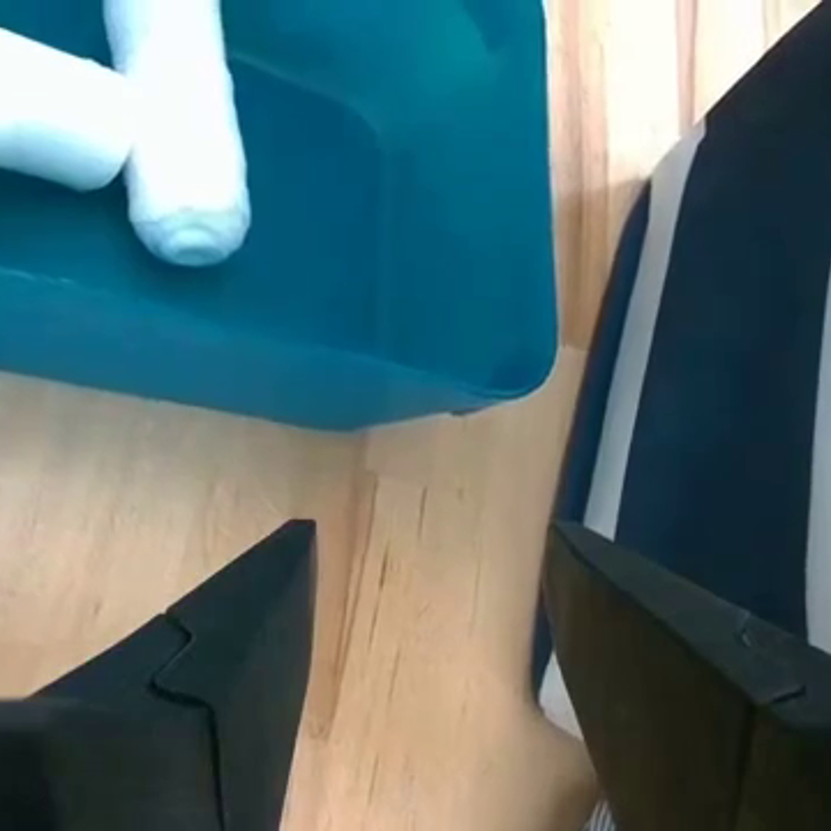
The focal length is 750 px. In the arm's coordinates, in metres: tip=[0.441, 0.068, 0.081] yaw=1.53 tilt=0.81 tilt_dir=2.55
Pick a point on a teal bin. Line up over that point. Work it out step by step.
Teal bin: at (405, 278)
Where the gripper would land: (235, 588)
Error right in the image ≈ 0.043 m
Error up in the image ≈ 0.093 m
Image right, in the arm's axes = (cos(yaw), sin(yaw)) = (cos(1.53), sin(1.53)) = (0.041, 0.999)
Image up, in the arm's axes = (-sin(yaw), cos(yaw)) = (-0.999, 0.041)
Move = error right × image right + error up × image up = 0.043 × (0.041, 0.999) + 0.093 × (-0.999, 0.041) = (-0.091, 0.047) m
Goal = tip + move = (0.441, 0.068) + (-0.091, 0.047) = (0.350, 0.115) m
Distance to move = √((-0.091)² + 0.047²) = 0.102 m
Lined up before moving (within 0.02 m)? 0.102 ≥ 0.02, so no
